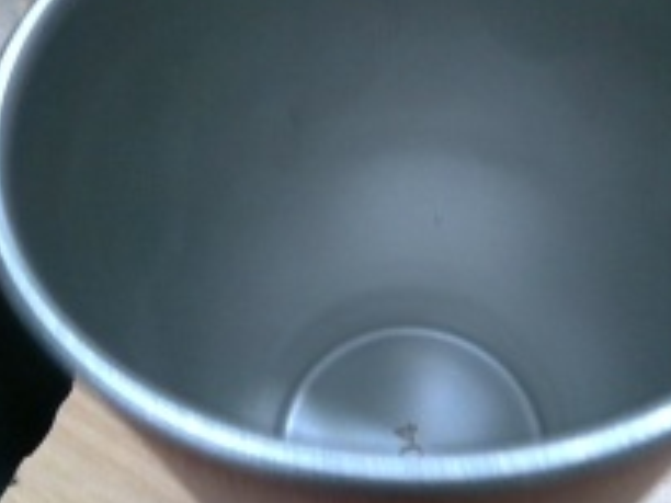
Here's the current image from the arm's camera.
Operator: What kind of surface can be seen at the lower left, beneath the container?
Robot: It looks like a light brown surface with a wood-like grain.
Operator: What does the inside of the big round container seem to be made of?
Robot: It seems to be made of a grey metal, probably stainless steel.
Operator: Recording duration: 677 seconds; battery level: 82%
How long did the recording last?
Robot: The recording lasted 677 seconds.
Operator: Can you tell how far point (425,208) is from the camera? Give it in centimetres. No need to be exact. Just the number.
Robot: 14
Operator: I want to know how far the steel tumbler @ (425,195) is from the camera. Give it in centimetres. No need to be exact. Just the number.
Robot: 13
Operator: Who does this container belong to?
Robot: I can't tell from the photo who owns it.
Operator: Say the depth of point (491,330). Give it in centimetres. No need to be exact. Just the number.
Robot: 15
Operator: Can you measure point (491,330) to the steel tumbler @ (425,195)? Give it in centimetres. No need to be exact. Just the number.
Robot: 3
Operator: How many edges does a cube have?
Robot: Twelve edges
